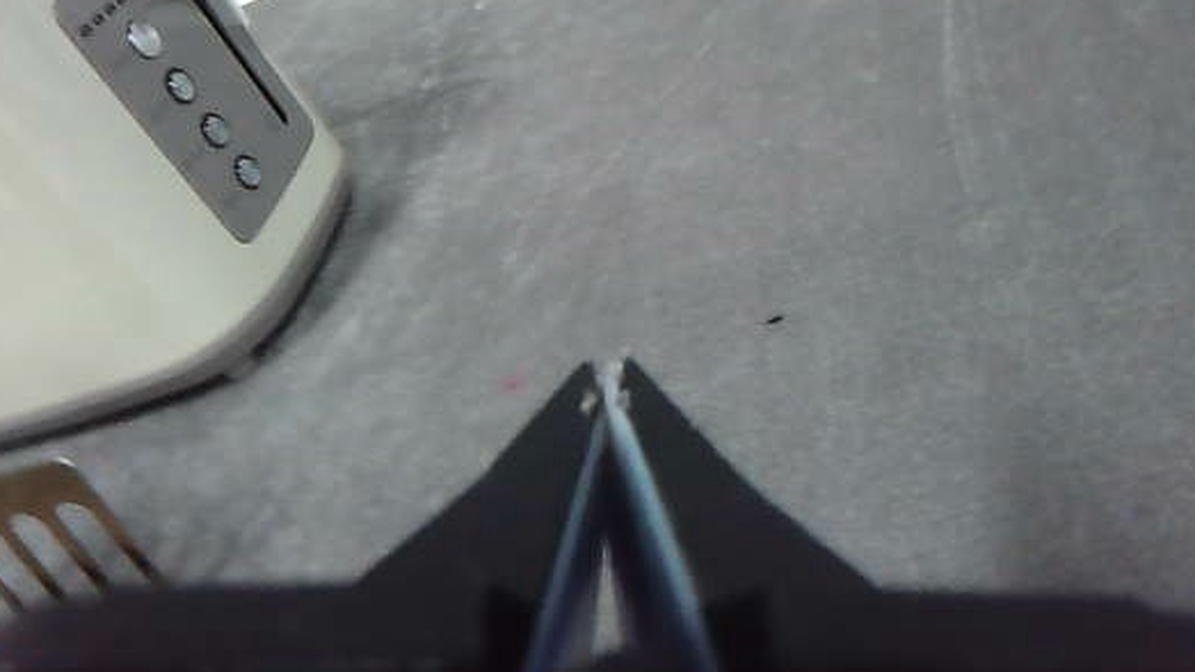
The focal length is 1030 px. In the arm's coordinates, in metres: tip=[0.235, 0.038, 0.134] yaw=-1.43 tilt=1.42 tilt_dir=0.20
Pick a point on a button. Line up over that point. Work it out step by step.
Button: at (145, 40)
Where the gripper would land: below the image
Offset right in the image: about -0.173 m
Offset up in the image: about 0.255 m
Image right, in the arm's axes = (cos(yaw), sin(yaw)) = (cos(-1.43), sin(-1.43)) = (0.140, -0.990)
Image up, in the arm's axes = (-sin(yaw), cos(yaw)) = (0.990, 0.140)
Move = offset right * image right + offset up * image up = -0.173 * (0.140, -0.990) + 0.255 * (0.990, 0.140) = (0.228, 0.207) m
Target = tip + move = (0.235, 0.038) + (0.228, 0.207) = (0.463, 0.245) m
Distance to move = sqrt(0.228^2 + 0.207^2) = 0.308 m
Lined up already (within 0.02 m)? 0.308 >= 0.02, so no
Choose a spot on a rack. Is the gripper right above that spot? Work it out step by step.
Rack: at (30, 547)
Where the gripper would land: below the image
Offset right in the image: about -0.248 m
Offset up in the image: about 0.144 m
Image right, in the arm's axes = (cos(yaw), sin(yaw)) = (cos(-1.43), sin(-1.43)) = (0.140, -0.990)
Image up, in the arm's axes = (-sin(yaw), cos(yaw)) = (0.990, 0.140)
Move = offset right * image right + offset up * image up = -0.248 * (0.140, -0.990) + 0.144 * (0.990, 0.140) = (0.108, 0.266) m
Target = tip + move = (0.235, 0.038) + (0.108, 0.266) = (0.343, 0.304) m
Distance to move = sqrt(0.108^2 + 0.266^2) = 0.287 m
Lined up (within 0.02 m)? 0.287 >= 0.02, so no
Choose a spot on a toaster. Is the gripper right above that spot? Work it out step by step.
Toaster: at (42, 193)
Where the gripper would land: below the image
Offset right in the image: about -0.207 m
Offset up in the image: about 0.205 m
Image right, in the arm's axes = (cos(yaw), sin(yaw)) = (cos(-1.43), sin(-1.43)) = (0.140, -0.990)
Image up, in the arm's axes = (-sin(yaw), cos(yaw)) = (0.990, 0.140)
Move = offset right * image right + offset up * image up = -0.207 * (0.140, -0.990) + 0.205 * (0.990, 0.140) = (0.174, 0.234) m
Target = tip + move = (0.235, 0.038) + (0.174, 0.234) = (0.409, 0.272) m
Distance to move = sqrt(0.174^2 + 0.234^2) = 0.292 m
Lined up (within 0.02 m)? 0.292 >= 0.02, so no
